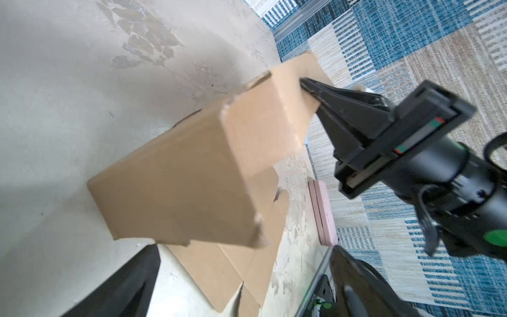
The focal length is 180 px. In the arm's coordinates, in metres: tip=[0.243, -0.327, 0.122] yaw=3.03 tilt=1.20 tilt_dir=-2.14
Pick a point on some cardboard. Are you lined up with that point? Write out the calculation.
Cardboard: pixel (215, 148)
Spot straight below the gripper: (145, 259)
Offset right in the picture ≈ -0.045 m, ignoring height (the point only appears right of the landing spot because of the viewpoint)
Offset up in the picture ≈ 0.031 m
Picture right, in the arm's axes = (cos(yaw), sin(yaw)) = (cos(3.03), sin(3.03)) = (-0.994, 0.111)
Picture up, in the arm's axes = (-sin(yaw), cos(yaw)) = (-0.111, -0.994)
Move = offset right · picture right + offset up · picture up = -0.045 · (-0.994, 0.111) + 0.031 · (-0.111, -0.994) = (0.041, -0.036) m
New position = tip + move = (0.243, -0.327) + (0.041, -0.036) = (0.284, -0.363) m
Distance to move = √(0.041² + (-0.036)²) = 0.055 m
Lined up (within 0.02 m)? 0.055 ≥ 0.02, so no
